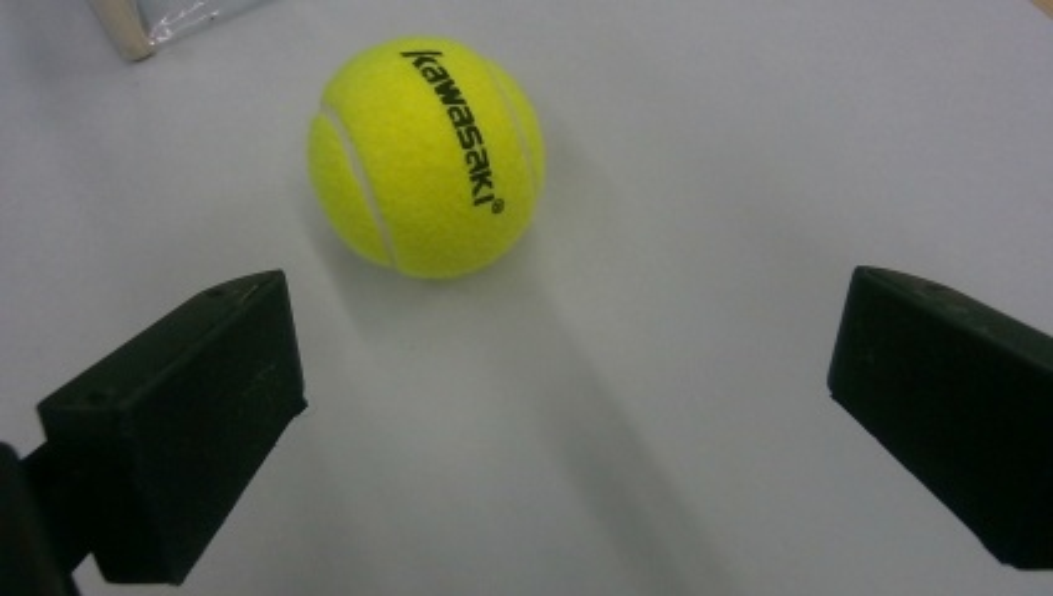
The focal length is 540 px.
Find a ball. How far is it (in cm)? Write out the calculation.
Position in the image: (425, 150)
Opposite edges: (319, 114), (534, 197)
Size in pixels = √((534 - 319)² + (197 - 114)²) = 230 px
True size ≈ 5.9 cm
Depth = focal length · true size / size in pixels = 540 · 5.9 / 230 = 13.9 cm
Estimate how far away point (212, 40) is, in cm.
21.4
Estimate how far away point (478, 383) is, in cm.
17.0
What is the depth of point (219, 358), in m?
0.067
